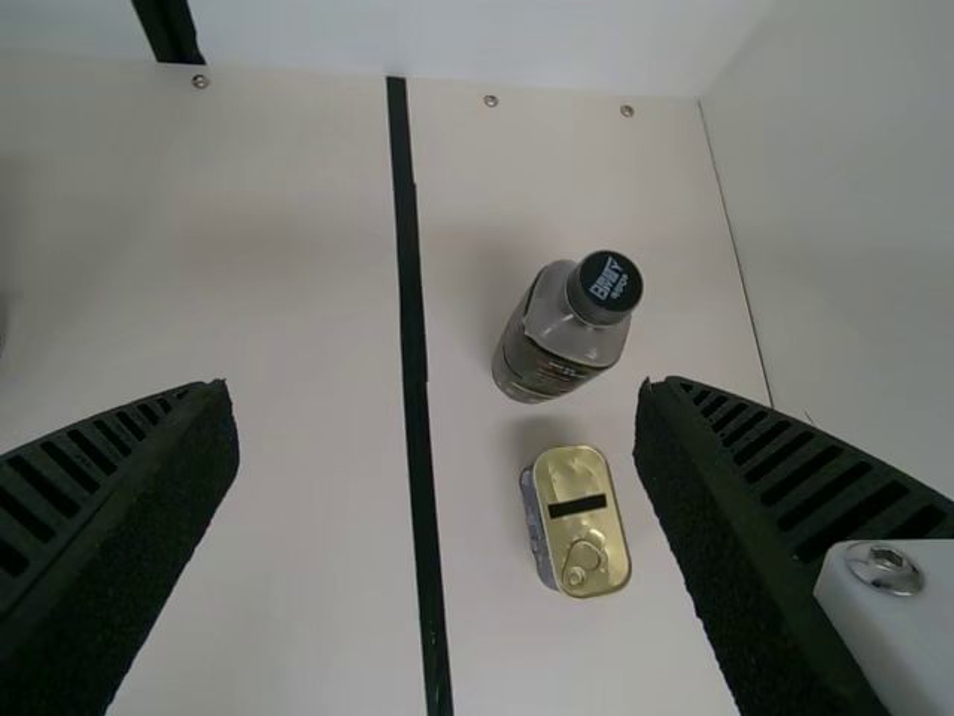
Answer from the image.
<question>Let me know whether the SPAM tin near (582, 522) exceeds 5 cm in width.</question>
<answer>Yes.</answer>
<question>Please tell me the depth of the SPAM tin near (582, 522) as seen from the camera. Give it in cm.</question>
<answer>40</answer>
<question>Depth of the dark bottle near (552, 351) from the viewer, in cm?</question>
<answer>36</answer>
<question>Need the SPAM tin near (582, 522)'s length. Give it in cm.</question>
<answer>10</answer>
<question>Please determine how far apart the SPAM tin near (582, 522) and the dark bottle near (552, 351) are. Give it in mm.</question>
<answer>128</answer>
